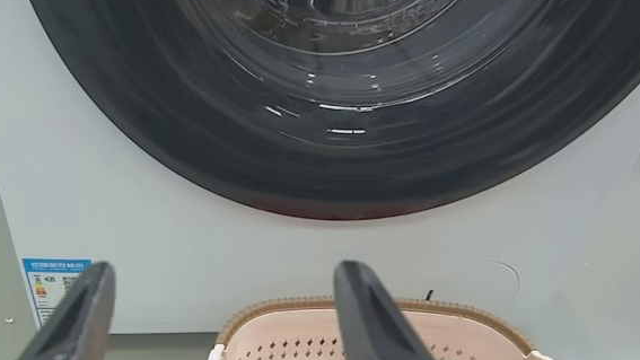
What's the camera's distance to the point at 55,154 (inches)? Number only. 17.8
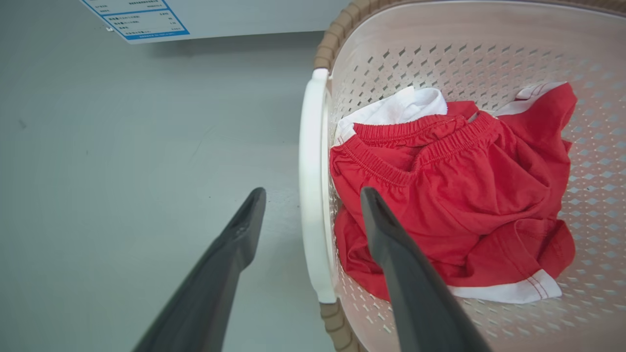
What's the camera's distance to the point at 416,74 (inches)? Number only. 8.2
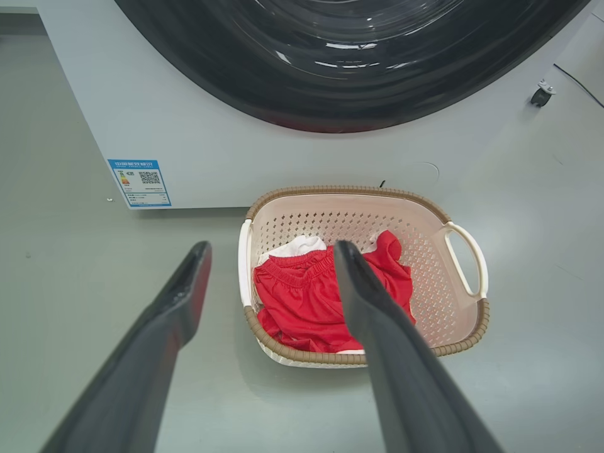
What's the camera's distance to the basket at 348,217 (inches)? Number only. 19.4
